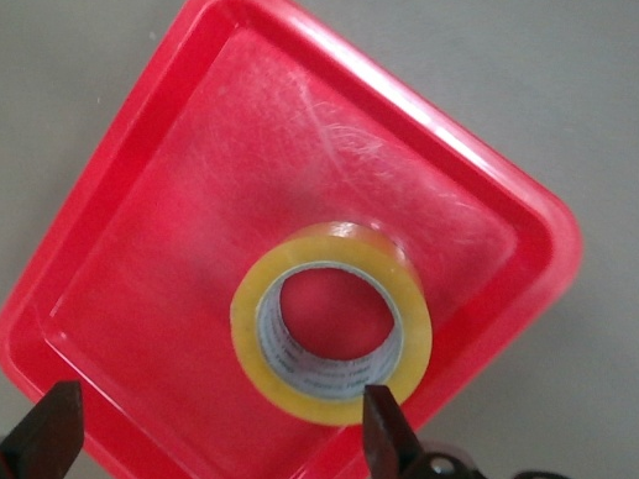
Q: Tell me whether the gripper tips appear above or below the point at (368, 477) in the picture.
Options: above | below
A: above
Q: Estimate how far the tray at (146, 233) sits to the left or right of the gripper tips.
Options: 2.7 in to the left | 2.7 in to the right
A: 2.7 in to the left
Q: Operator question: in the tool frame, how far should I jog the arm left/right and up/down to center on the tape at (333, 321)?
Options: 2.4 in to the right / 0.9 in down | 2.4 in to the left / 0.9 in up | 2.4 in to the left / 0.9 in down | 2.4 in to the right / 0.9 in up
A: 2.4 in to the right / 0.9 in down
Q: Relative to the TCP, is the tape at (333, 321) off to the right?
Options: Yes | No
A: Yes
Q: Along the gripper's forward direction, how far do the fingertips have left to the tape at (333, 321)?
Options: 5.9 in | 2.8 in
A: 5.9 in
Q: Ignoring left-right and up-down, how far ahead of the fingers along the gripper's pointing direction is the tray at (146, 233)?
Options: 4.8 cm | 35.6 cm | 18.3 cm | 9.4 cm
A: 18.3 cm
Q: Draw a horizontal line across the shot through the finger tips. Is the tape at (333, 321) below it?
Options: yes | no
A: no
